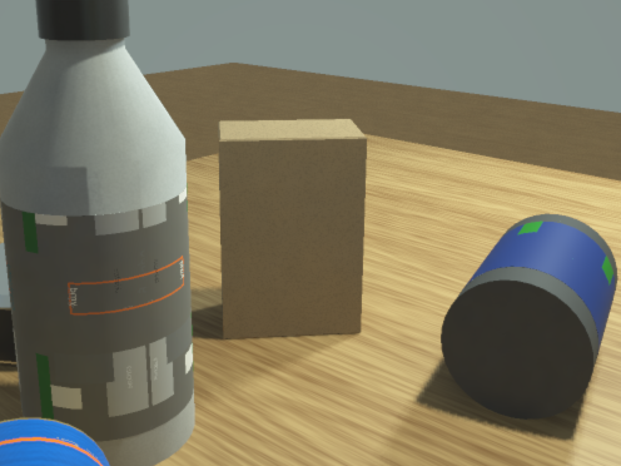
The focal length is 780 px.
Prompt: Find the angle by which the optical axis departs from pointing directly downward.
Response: Approximately 70 degrees.

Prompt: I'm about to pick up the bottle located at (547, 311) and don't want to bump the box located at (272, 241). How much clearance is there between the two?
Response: Approximately 5 centimetres.

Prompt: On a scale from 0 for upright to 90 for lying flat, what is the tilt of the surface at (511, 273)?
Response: Approximately 80 degrees.

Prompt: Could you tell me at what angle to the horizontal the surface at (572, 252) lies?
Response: Approximately 25 degrees.

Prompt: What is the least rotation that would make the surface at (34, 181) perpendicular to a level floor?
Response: Approximately 0 degrees.

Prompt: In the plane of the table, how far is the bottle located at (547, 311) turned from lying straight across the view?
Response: Approximately 64 degrees.

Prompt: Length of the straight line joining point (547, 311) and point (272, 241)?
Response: Approximately 13 centimetres.

